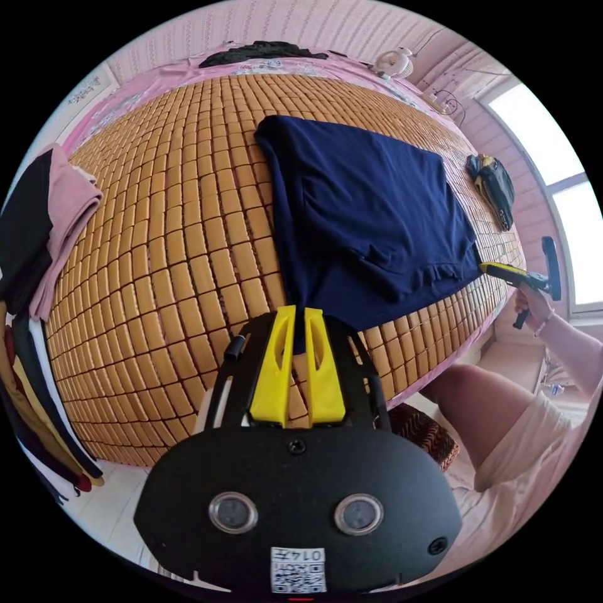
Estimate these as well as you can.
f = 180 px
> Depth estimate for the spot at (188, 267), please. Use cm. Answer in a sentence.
From the lens, the spot at (188, 267) is about 17.3 centimeters away.
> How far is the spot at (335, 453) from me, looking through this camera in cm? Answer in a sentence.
Looking through the camera, the spot at (335, 453) is about 4.3 centimeters away.
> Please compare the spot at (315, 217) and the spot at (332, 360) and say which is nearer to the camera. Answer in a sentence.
Between the spot at (315, 217) and the spot at (332, 360), the one closer to the camera is the spot at (332, 360).
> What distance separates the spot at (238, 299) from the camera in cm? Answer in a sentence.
From the viewpoint of this photo, the spot at (238, 299) is 18.4 centimeters away.
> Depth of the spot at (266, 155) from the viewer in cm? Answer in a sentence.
Judging by eye, the spot at (266, 155) is 20.0 centimeters from the camera.
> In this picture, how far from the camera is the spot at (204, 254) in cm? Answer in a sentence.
The spot at (204, 254) has a depth from the camera of 17.8 centimeters.
